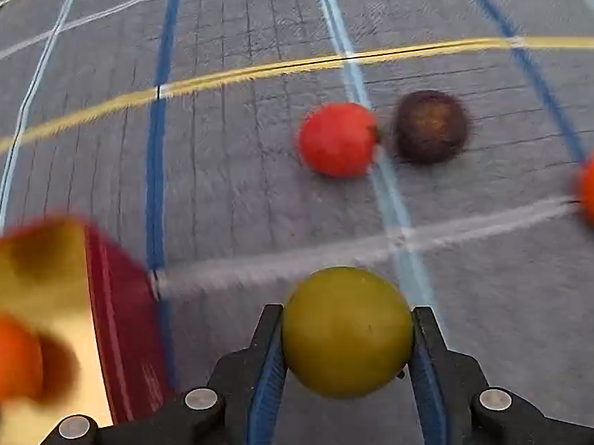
Q: hey, quick one: if someone slid the red fruit at [337, 138] over to the green fruit at [345, 320], would it be getting closer to the camera or farther from it?
A: Closer
Q: With respect to the orange fruit at [1, 352], is the green fruit at [345, 320] on the right or the left as seen in the photo?
A: Right
Q: Someone wants to drag the red fruit at [337, 138] to the orange fruit at [1, 352]. Do they drag it right or left in the picture?
A: Left
Q: If the fingers spread to 8 centimetres, is the green fruit at [345, 320] too wide for them? Reply YES or NO.
A: NO
Q: With the gripper camera view in mind, would the red fruit at [337, 138] be narrower than 2 centimetres? Reply YES or NO.
A: NO
Q: With respect to the picture, does the red fruit at [337, 138] head down or up to reach the green fruit at [345, 320]?
A: Down
Q: To land on the red fruit at [337, 138], should the orange fruit at [1, 352] move up or down on screen?
A: Up
